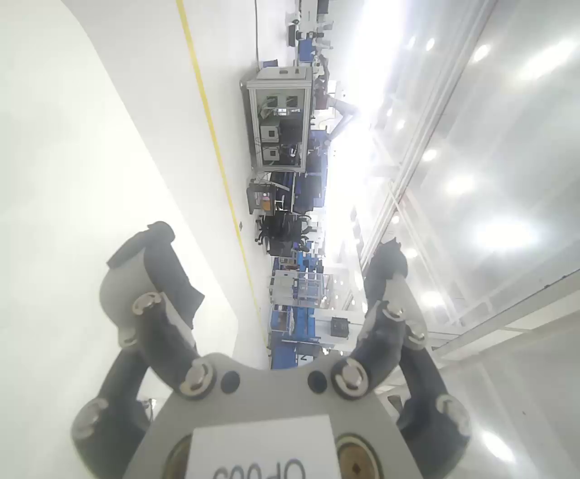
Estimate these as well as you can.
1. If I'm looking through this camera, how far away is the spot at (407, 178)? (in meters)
7.250 meters
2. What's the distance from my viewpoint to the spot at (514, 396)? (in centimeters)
435.3 centimeters
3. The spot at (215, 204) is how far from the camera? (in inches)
86.2 inches
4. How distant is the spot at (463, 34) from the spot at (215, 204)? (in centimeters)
830.2 centimeters
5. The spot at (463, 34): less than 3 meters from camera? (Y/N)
N
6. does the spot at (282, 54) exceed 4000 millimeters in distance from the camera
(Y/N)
Y
